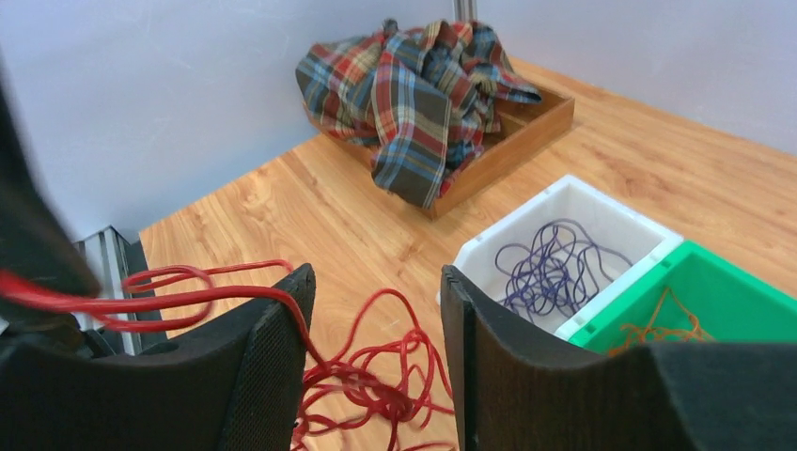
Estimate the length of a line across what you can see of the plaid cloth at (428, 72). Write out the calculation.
Physical size ≈ 25.4 cm
Edges: (353, 143), (480, 24)
Size in the image = √((480 - 353)² + (143 - 24)²) = 174 px
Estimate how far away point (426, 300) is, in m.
0.434
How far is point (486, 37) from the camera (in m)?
0.586
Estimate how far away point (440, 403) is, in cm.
35.9
